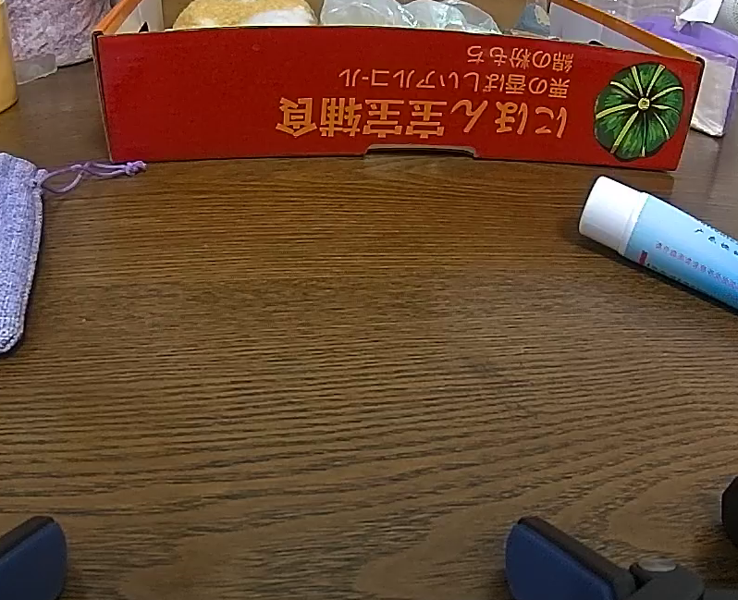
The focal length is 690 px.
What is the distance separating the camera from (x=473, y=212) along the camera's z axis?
0.997 ft

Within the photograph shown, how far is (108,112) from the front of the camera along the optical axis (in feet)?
1.021

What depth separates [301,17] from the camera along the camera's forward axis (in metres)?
0.425

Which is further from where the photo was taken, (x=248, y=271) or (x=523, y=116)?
(x=523, y=116)

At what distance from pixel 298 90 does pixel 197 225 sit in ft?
0.295

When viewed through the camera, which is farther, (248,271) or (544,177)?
(544,177)

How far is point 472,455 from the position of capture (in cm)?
18.1

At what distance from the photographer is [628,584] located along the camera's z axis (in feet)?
0.316

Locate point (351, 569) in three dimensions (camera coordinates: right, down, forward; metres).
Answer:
(-0.003, 0.060, 0.148)

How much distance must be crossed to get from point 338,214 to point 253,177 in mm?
55

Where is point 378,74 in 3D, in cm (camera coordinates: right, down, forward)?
(0.6, -10.9, 32.2)

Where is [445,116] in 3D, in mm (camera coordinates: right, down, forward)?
(40, -93, 341)

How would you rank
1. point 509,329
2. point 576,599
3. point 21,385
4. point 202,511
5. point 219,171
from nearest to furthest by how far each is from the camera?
point 576,599, point 202,511, point 21,385, point 509,329, point 219,171

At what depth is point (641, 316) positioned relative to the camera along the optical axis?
24.5cm

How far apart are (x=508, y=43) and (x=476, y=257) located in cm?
12.4

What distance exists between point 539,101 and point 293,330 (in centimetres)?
20.2

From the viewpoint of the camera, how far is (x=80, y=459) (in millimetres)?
167

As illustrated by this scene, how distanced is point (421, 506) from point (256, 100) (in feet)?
0.734

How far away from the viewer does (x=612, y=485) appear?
0.570 ft

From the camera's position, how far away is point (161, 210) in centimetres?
28.6

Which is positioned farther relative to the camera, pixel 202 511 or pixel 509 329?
pixel 509 329

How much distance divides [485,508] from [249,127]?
0.229 metres

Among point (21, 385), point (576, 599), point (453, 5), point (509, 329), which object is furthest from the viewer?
point (453, 5)
